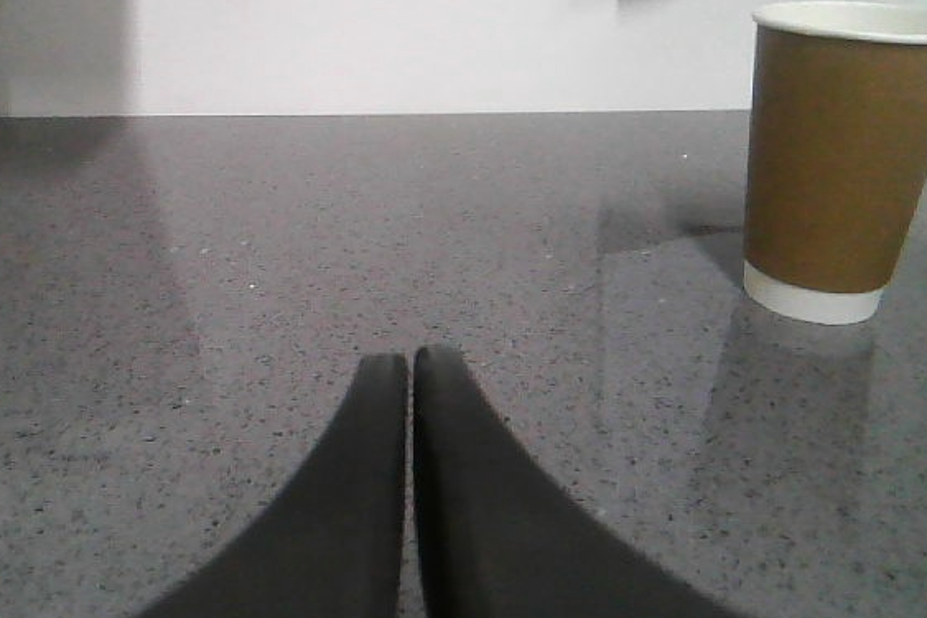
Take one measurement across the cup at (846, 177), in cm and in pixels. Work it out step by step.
Actual size ≈ 14.7 cm
Edge pixels: (839, 323), (855, 2)
Apparent size = √((855 - 839)² + (323 - 2)²) = 321 px
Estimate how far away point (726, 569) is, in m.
0.225
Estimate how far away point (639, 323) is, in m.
0.348
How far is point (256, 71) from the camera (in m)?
0.665
